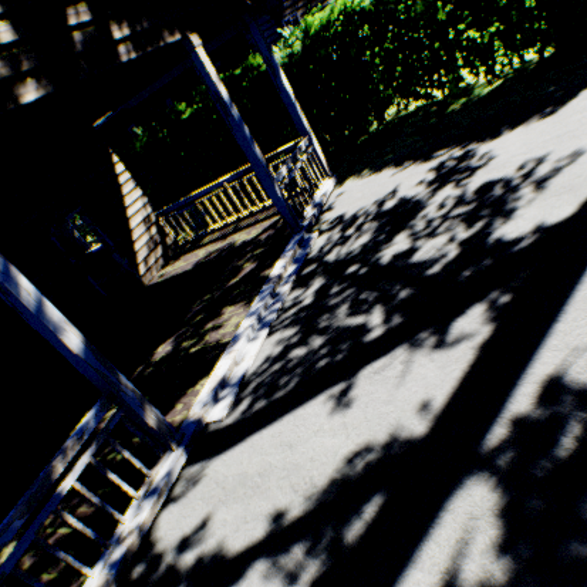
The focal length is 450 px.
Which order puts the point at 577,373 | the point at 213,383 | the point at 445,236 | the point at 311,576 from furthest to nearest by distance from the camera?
1. the point at 445,236
2. the point at 213,383
3. the point at 577,373
4. the point at 311,576

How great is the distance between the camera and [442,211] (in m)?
6.87

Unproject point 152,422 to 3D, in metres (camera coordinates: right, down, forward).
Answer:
(-1.51, 1.41, 4.84)

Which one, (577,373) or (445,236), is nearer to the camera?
(577,373)

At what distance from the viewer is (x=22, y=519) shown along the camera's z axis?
3601 mm

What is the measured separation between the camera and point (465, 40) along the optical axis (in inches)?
399

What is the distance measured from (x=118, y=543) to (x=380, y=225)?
229 inches

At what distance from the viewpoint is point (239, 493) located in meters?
4.17

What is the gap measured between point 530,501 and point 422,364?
1.75m

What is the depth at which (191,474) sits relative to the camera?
4800 mm

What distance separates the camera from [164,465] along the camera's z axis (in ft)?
15.9

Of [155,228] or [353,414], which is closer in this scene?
[353,414]

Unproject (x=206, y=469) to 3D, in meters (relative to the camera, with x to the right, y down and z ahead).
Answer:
(-0.93, 1.90, 4.72)

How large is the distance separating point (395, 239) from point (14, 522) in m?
5.69

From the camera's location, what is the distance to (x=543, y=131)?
7.32m

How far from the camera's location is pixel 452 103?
37.0ft

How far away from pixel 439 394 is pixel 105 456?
14.4 feet

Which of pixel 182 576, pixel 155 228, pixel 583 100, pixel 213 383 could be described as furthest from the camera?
pixel 155 228

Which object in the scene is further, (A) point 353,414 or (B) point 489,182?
(B) point 489,182

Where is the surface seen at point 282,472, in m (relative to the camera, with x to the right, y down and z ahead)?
(-0.11, 1.70, 4.11)

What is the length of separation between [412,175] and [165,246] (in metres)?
7.11

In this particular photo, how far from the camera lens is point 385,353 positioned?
479cm

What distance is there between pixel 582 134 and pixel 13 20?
22.9 ft
